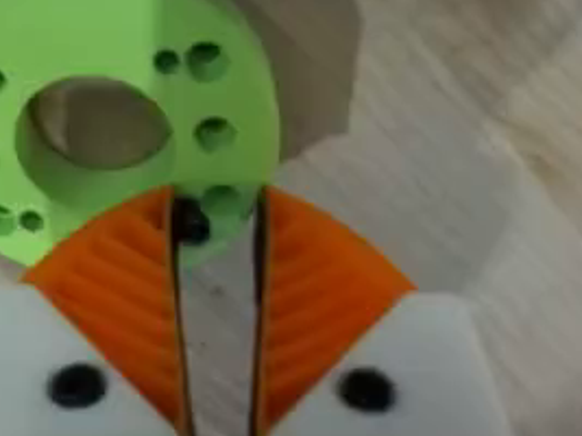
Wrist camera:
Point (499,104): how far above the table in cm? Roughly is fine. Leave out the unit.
0
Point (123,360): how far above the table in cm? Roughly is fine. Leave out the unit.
10
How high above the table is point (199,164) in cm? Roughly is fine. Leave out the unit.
3
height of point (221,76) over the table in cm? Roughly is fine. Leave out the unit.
2
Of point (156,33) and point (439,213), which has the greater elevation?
point (156,33)
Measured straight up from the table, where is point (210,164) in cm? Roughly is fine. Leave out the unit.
3
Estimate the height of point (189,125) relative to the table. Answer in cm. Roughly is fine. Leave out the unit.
2
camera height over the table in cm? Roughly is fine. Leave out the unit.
18
